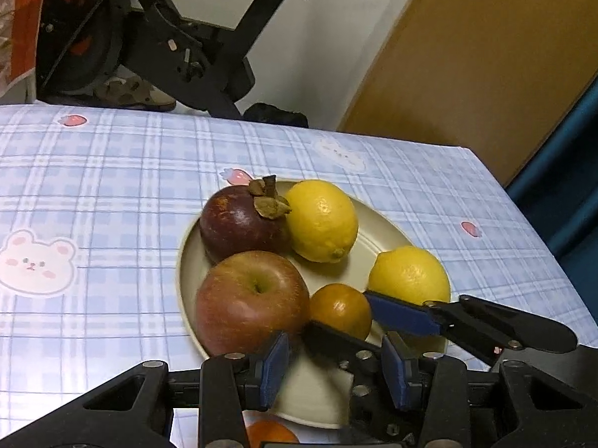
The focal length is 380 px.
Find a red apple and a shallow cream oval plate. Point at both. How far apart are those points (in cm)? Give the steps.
Red apple: at (253, 295), depth ≈ 17.6 cm
Shallow cream oval plate: at (314, 392), depth ≈ 21.1 cm
Gap in the image plane ≈ 6.8 cm
Depth gap = 21.1 − 17.6 = 3.5 cm
Total distance = √(gap in the image plane² + depth gap²) = √(6.8² + 3.5²) = 7.6 cm
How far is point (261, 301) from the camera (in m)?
0.176
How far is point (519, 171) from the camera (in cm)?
59.2
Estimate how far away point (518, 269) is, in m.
0.401
